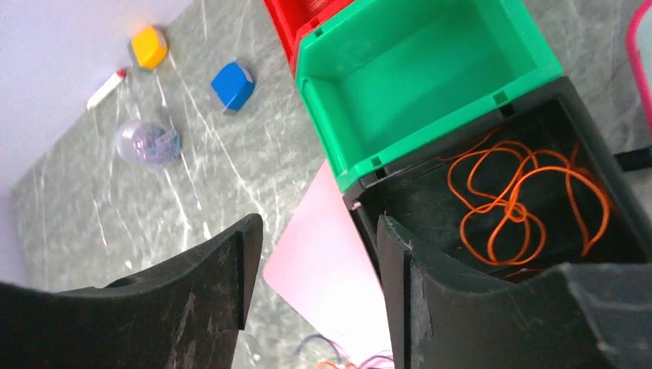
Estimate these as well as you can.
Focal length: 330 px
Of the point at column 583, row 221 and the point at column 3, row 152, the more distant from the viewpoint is the point at column 3, row 152.
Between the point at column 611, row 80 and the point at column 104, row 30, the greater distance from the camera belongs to the point at column 104, row 30.
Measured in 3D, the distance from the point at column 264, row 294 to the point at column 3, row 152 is 0.564 metres.
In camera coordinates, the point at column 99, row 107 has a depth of 0.537 metres.
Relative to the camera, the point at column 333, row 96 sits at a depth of 0.325 metres.
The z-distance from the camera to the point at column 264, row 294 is 0.389 metres.
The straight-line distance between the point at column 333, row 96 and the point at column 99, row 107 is 0.436 metres.
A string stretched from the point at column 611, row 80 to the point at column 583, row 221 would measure 0.105 metres.
